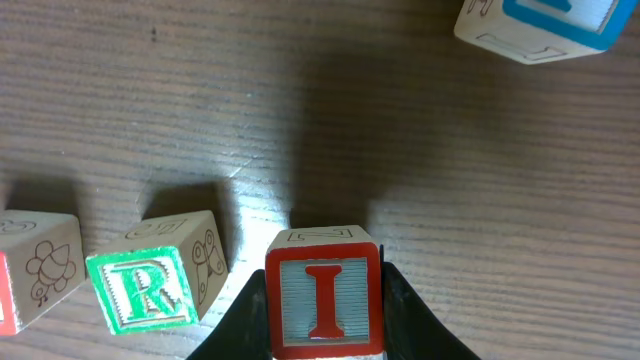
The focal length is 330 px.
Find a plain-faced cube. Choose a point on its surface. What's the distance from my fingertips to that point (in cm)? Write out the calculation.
Where the fingertips would meet: pixel (316, 297), depth ≈ 9.5 cm
Plain-faced cube: pixel (41, 240), depth ≈ 11.0 cm
Ahead = object depth − fingertip depth = 11.0 − 9.5 = 1.5 cm
Right of the fingertips ≈ -9.4 cm
Down from the fingertips ≈ -1.4 cm
Distance = √(ahead² + right² + down²) = √(1.5² + (-9.4)² + (-1.4)²) = 9.6 cm
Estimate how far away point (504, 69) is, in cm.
10.8
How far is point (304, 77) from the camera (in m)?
0.111
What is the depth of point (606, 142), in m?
0.113
